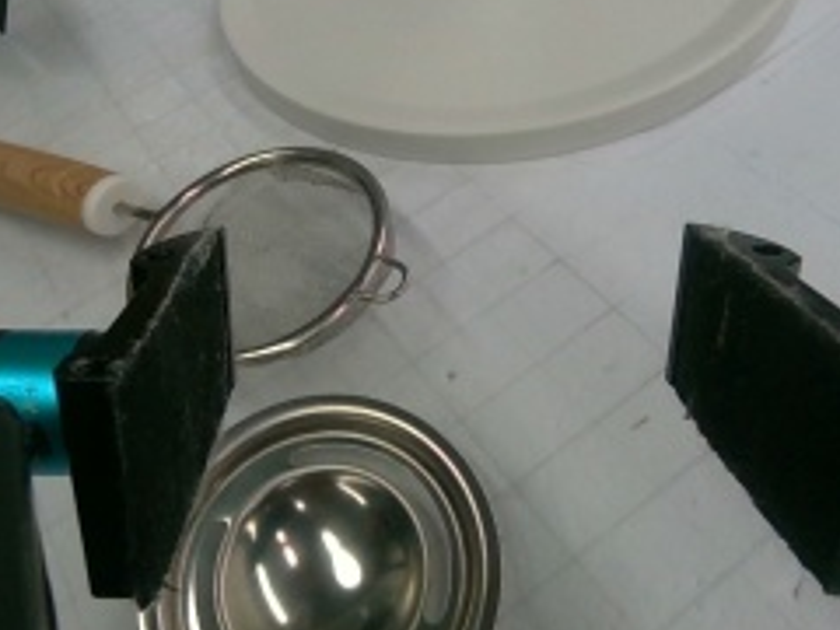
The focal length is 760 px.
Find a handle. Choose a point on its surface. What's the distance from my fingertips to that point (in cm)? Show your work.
Where the fingertips would meet: at (434, 308), depth ≈ 11.2 cm
Handle: at (33, 183), depth ≈ 22.5 cm
Forward = object depth − fingertip depth = 22.5 − 11.2 = 11.3 cm
Right of the fingertips ≈ -11.0 cm
Down from the fingertips ≈ -2.9 cm
Distance = √(forward² + right² + down²) = √(11.3² + (-11.0)² + (-2.9)²) = 16.0 cm
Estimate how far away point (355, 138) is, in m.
0.232
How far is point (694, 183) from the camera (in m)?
0.201
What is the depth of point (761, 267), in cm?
8.7
